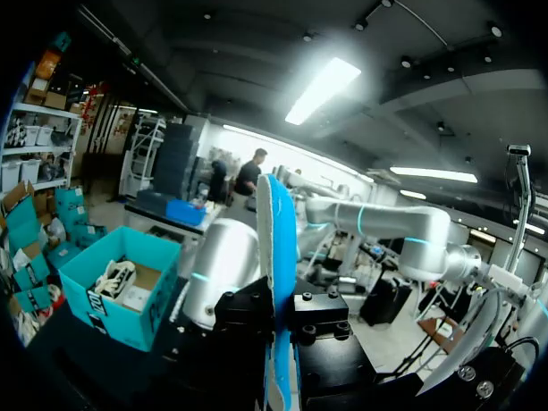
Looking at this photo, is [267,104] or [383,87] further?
[267,104]

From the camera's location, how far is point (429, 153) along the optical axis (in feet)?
9.134

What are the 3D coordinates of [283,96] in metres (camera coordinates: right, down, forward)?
(0.180, -2.172, 3.335)

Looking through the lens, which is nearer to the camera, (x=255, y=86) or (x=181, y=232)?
(x=181, y=232)

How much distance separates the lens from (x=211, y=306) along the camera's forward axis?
25.4 cm

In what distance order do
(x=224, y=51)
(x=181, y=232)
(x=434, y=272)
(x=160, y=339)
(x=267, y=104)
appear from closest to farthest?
(x=434, y=272), (x=160, y=339), (x=181, y=232), (x=224, y=51), (x=267, y=104)

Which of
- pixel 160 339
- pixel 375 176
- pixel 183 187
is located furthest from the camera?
pixel 375 176

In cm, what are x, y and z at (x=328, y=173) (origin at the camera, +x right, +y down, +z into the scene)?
(154.2, -90.5, 516.4)

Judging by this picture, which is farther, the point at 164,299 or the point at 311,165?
the point at 311,165

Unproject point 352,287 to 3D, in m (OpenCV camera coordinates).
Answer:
(0.896, 0.937, 1.889)

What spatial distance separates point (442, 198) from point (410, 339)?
16.922 feet

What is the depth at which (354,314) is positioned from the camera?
5.972 feet

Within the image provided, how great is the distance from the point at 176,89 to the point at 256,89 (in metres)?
1.740

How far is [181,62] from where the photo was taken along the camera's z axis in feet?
8.427

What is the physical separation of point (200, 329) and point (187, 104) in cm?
495.3

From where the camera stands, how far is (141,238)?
0.604 metres

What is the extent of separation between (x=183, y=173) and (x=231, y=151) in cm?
328.3

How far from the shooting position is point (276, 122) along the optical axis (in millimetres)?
4564

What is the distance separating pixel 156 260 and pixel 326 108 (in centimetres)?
361.5

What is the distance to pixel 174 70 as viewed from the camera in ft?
8.256

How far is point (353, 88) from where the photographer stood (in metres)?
2.254

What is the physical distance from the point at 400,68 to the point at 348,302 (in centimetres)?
284.4

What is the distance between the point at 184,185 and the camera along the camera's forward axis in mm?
1687
